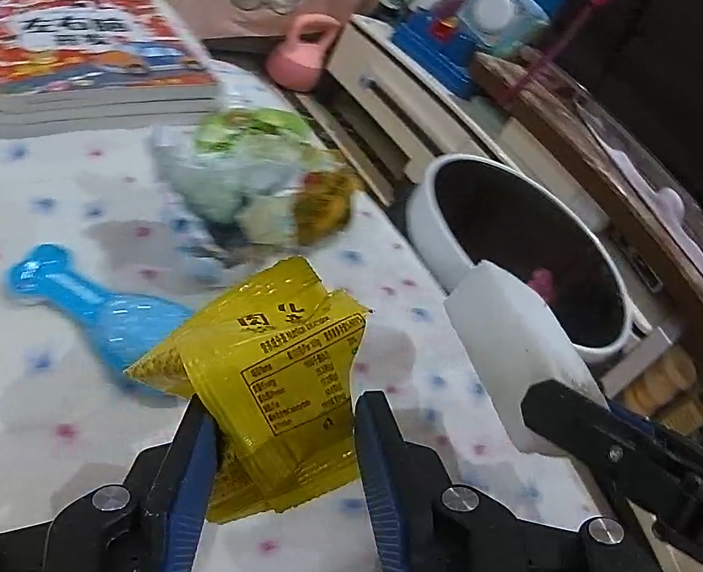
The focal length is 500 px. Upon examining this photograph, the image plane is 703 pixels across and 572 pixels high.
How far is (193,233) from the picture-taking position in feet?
0.681

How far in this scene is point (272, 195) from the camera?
0.210 meters

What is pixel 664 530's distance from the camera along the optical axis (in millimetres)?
99

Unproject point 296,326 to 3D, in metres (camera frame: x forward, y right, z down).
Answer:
(0.108, -0.012, 0.009)

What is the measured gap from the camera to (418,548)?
7.0 centimetres

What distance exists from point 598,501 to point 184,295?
26.8cm

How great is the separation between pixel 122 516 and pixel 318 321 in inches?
2.29

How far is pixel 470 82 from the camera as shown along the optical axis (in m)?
1.124

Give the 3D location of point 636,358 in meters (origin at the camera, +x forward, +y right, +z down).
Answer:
(0.871, 0.572, 0.142)

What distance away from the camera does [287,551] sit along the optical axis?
0.170 m

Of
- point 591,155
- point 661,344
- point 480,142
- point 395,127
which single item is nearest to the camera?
point 661,344

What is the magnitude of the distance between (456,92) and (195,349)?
1190 mm

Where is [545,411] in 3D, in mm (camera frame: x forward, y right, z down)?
(148, 63, 39)

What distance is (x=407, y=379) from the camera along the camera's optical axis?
0.837 ft

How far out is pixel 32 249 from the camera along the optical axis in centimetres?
19.9

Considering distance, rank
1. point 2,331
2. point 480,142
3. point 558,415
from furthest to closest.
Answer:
point 480,142, point 2,331, point 558,415

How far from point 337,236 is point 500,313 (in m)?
0.144

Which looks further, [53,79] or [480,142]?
[480,142]

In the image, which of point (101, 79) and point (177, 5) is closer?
point (101, 79)

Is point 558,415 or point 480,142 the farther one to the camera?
point 480,142

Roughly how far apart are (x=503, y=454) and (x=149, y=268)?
207mm

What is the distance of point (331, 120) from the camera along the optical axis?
145.5 centimetres

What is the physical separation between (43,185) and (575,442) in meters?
0.268
